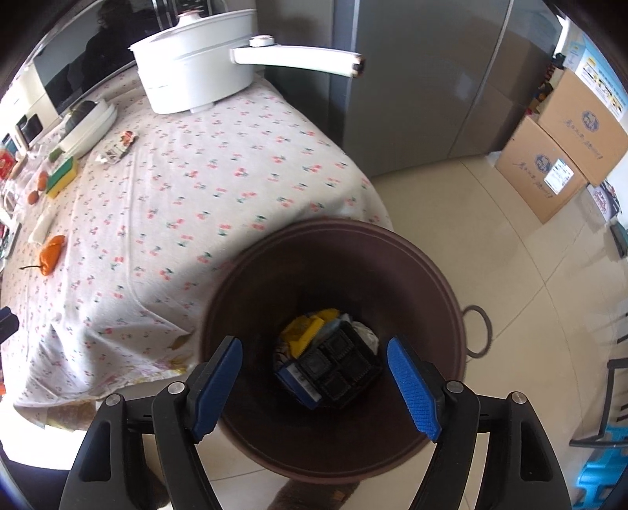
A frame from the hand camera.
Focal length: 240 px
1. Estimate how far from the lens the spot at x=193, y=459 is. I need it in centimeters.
about 4.4cm
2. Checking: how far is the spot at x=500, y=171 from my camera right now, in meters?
about 0.695m
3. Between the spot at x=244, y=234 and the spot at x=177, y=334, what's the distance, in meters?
about 0.184m
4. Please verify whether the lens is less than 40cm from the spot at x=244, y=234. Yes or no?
yes
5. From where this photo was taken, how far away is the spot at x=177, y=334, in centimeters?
about 28.0cm
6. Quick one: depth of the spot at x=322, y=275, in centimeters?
about 33.6cm
